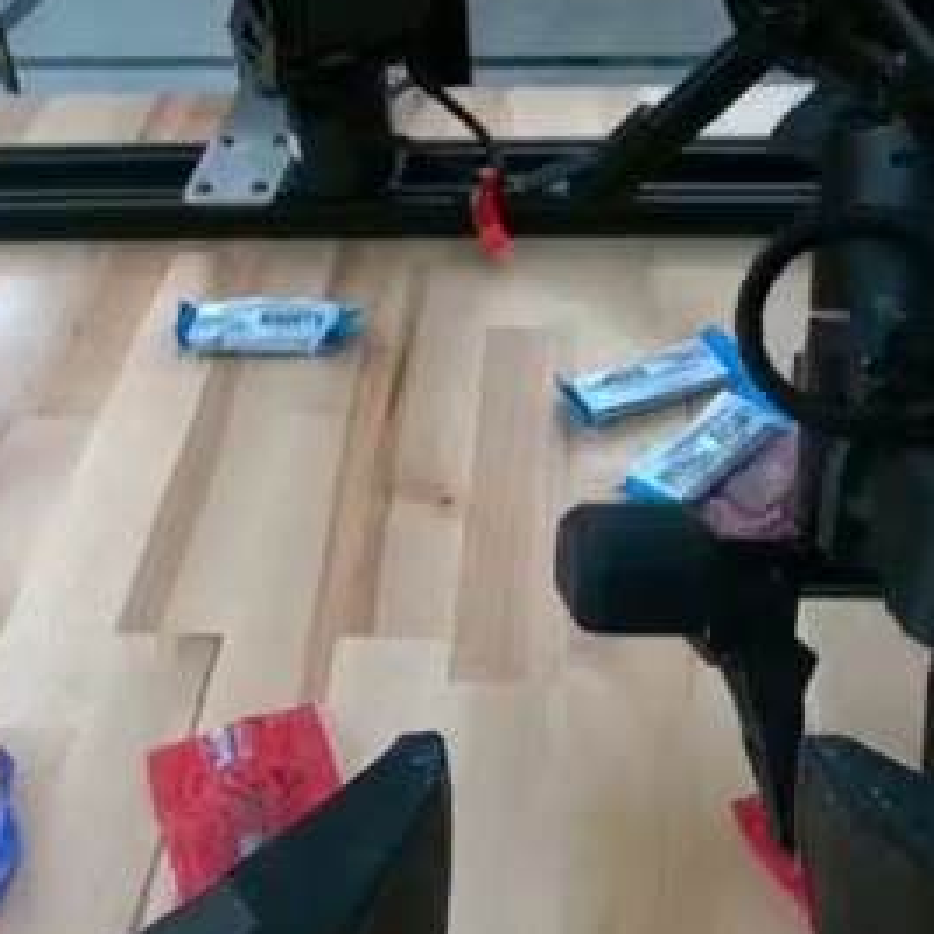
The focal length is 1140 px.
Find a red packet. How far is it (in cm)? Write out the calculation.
Location: (239, 781)
Edges: (163, 825), (332, 769)
Size in the image = sqrt((332 - 163)^2 + (825 - 769)^2) = 178 px
Physical size ≈ 5.8 cm
Distance = focal length * physical size / size in the image = 1140 * 5.8 / 178 = 37.1 cm
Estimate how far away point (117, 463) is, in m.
0.499
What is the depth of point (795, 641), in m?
0.308
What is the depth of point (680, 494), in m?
0.458
